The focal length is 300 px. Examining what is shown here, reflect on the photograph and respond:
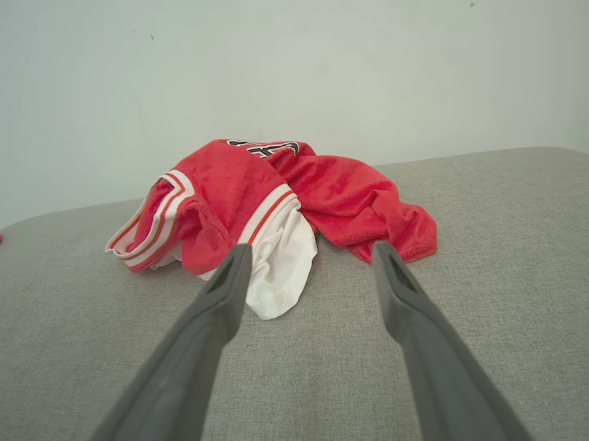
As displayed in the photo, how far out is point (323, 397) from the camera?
0.183 m

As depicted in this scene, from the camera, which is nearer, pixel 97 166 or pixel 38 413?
pixel 38 413

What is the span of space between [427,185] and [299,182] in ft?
0.575

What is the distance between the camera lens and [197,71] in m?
0.625

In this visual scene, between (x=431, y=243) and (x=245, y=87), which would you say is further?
(x=245, y=87)

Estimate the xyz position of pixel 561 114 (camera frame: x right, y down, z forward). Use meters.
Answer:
(0.543, -0.220, 0.563)

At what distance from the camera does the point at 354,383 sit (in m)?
0.185

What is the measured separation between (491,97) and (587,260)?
0.472 meters

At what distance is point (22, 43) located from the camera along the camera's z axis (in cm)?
64.2

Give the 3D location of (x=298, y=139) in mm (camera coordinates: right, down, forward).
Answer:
(10, -175, 664)

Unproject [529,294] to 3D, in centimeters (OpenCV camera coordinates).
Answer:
(17.9, 5.6, 20.5)

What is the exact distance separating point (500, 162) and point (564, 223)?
0.577 ft

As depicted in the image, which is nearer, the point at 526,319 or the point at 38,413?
the point at 526,319

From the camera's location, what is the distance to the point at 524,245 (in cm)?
24.7

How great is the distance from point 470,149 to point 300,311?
58.2 cm

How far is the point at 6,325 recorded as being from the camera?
0.307m

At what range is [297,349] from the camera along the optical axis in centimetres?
21.4

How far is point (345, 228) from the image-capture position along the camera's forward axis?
0.277 meters

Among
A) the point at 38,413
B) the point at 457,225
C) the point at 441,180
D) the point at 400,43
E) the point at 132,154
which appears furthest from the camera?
the point at 132,154

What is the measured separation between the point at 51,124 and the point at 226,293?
85.5 centimetres

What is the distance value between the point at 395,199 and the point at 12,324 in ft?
1.285

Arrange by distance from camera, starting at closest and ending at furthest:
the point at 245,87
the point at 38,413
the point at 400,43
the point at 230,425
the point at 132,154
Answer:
the point at 230,425 → the point at 38,413 → the point at 400,43 → the point at 245,87 → the point at 132,154

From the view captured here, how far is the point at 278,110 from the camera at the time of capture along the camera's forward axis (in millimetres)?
641
